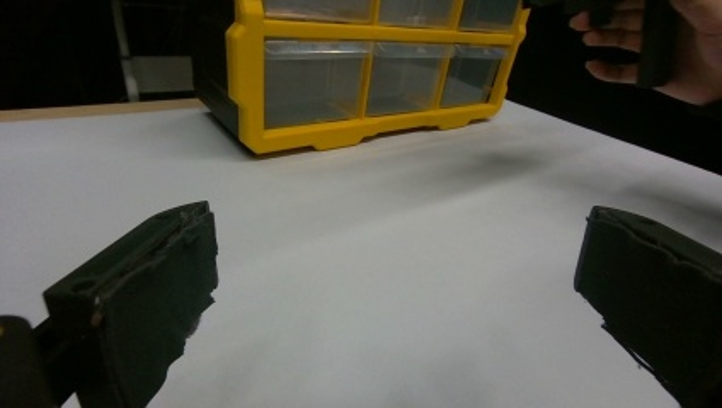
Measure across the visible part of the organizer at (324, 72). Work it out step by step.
Physical size: about 41.1 cm
Edges: (194, 76), (508, 76)
Size in pixels = 508 - 194 = 314 px
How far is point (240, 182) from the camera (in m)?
0.310
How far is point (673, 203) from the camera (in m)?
0.397
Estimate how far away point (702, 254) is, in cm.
6.8
